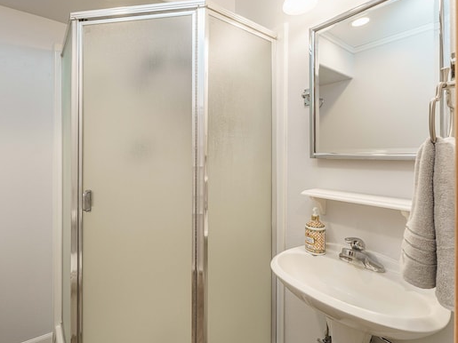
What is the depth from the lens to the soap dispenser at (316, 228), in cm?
115.6
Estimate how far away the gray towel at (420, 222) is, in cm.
50.8
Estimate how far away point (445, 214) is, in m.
0.477
